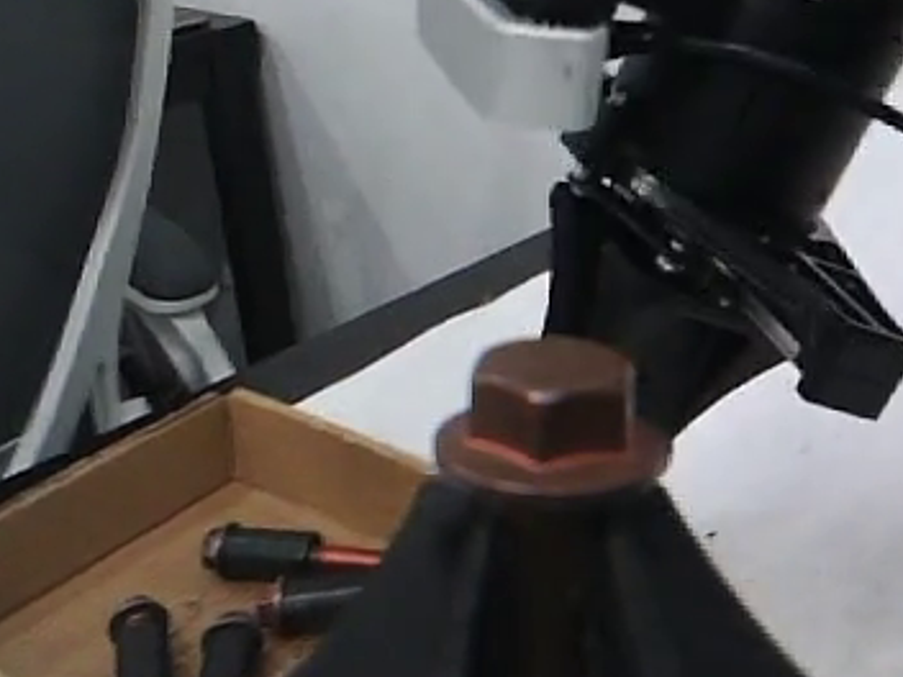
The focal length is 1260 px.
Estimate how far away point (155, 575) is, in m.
0.487
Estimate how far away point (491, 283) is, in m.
0.715
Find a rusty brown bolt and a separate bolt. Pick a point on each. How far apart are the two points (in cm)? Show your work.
Rusty brown bolt: pixel (547, 429), depth ≈ 10.1 cm
Separate bolt: pixel (144, 662), depth ≈ 41.5 cm
Gap across the image ≈ 17.7 cm
Depth gap = 41.5 − 10.1 = 31.4 cm
Straight-line distance = √(gap across the image² + depth gap²) = √(17.7² + 31.4²) = 36.0 cm
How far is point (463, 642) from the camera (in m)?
0.087
